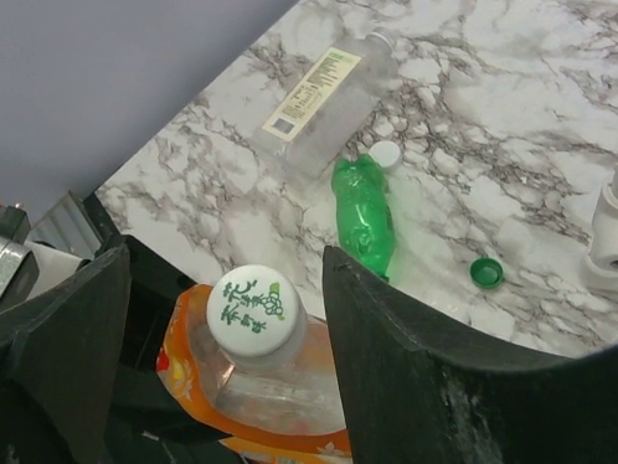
Question: Suppose I rotate this shot 90° counterclockwise to make it portrait. Will the green cap at x=485, y=271 sit higher or lower in the frame than the white cap at x=257, y=320? Format: JSON
Answer: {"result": "higher"}

Question: Would the lens need a shorter focus distance for the white cap at x=257, y=320 than for the green cap at x=485, y=271? Format: JSON
Answer: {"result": "yes"}

Question: If the picture were reflected across its vertical centre line, is the slim green bottle at x=365, y=222 then to the right or left of the white cap at x=257, y=320? Format: JSON
Answer: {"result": "left"}

Question: Rotate this picture by 180°. Which side is the green cap at x=485, y=271 on relative to the slim green bottle at x=365, y=222, right or left? Format: JSON
Answer: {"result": "left"}

Question: Raising the minimum range of a depth filter until one of the green cap at x=485, y=271 or the white cap at x=257, y=320 is dropped, which goes first? Format: JSON
Answer: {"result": "the white cap"}

